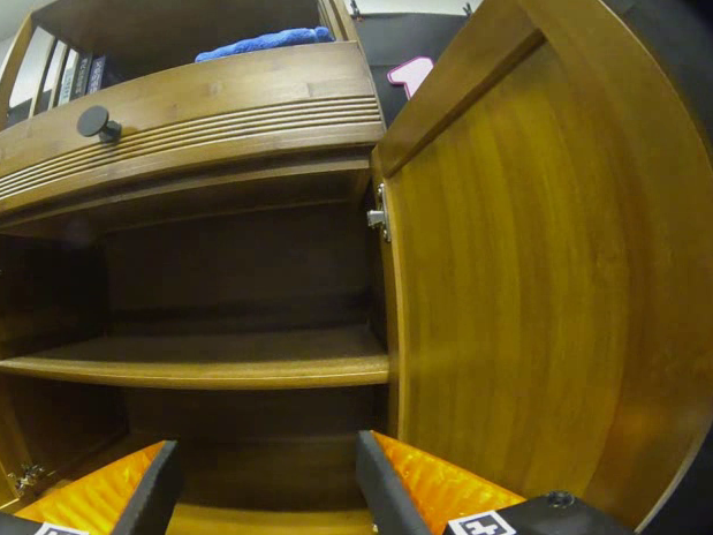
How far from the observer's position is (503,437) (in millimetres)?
153

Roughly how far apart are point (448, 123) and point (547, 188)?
0.09 m

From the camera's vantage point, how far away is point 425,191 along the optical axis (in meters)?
0.25

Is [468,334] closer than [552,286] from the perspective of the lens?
No

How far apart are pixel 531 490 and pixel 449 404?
0.11m

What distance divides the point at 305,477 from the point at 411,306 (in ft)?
1.57

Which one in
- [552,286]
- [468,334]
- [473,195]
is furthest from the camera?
[468,334]

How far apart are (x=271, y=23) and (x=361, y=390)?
936 mm

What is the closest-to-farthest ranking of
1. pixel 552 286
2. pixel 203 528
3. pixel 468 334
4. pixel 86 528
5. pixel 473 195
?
pixel 86 528, pixel 552 286, pixel 473 195, pixel 468 334, pixel 203 528

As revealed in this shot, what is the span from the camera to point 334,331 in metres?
0.57

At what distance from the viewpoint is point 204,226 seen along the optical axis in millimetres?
691

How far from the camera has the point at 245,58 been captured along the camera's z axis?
352 millimetres

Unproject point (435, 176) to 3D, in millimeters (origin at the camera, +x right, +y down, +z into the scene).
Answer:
(52, -63, 223)

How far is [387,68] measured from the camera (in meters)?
0.91

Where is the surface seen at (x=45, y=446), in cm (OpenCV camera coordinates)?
(-51.0, 35.8, 39.1)

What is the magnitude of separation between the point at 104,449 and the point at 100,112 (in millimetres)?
742

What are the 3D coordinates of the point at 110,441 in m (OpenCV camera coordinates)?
(-0.513, 0.438, 0.587)

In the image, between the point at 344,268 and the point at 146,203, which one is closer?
the point at 146,203

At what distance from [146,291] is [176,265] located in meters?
0.09

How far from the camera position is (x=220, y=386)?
0.34 m

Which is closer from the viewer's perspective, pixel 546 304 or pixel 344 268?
pixel 546 304

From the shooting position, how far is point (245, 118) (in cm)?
34.2

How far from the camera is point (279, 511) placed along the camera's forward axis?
0.45 m
